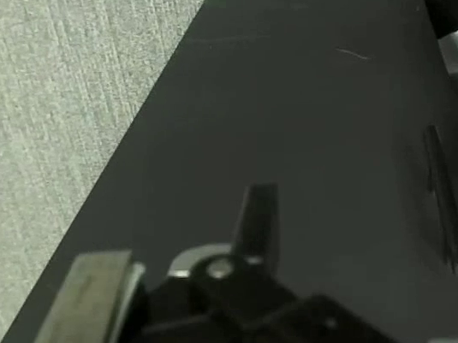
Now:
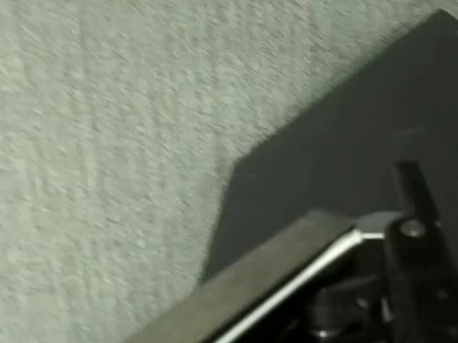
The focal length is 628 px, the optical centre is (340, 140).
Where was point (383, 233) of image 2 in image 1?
on the gripper
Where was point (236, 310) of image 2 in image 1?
on the gripper
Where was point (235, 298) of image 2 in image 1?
on the gripper
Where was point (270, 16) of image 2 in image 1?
out of view
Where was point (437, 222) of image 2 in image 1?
on the gripper
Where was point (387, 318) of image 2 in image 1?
on the gripper
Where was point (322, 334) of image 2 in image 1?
on the gripper
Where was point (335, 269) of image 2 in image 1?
on the gripper
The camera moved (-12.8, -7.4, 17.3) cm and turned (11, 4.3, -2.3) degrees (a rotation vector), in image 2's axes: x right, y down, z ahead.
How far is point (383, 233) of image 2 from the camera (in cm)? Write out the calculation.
Same point in image 1: it moves with the camera, so can't triangulate
Depth ~ 13.0 cm
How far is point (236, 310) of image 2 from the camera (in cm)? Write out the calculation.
Same point in image 1: it moves with the camera, so can't triangulate
Depth ~ 10.1 cm
